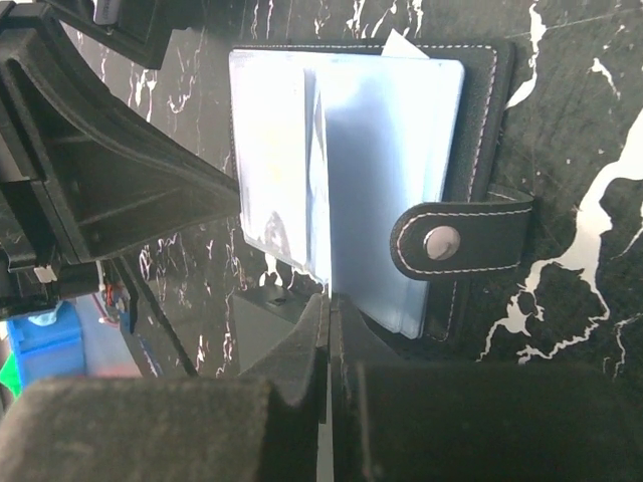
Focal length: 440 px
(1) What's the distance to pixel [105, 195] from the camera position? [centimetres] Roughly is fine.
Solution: 20cm.
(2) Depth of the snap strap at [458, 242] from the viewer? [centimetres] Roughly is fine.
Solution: 11cm.
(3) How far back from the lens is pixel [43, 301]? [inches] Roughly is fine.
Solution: 20in.
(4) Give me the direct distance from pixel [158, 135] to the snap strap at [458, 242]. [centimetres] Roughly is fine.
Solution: 16cm.
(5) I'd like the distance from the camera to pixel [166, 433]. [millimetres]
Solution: 31mm.
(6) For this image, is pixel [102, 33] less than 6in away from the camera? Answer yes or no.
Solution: No.
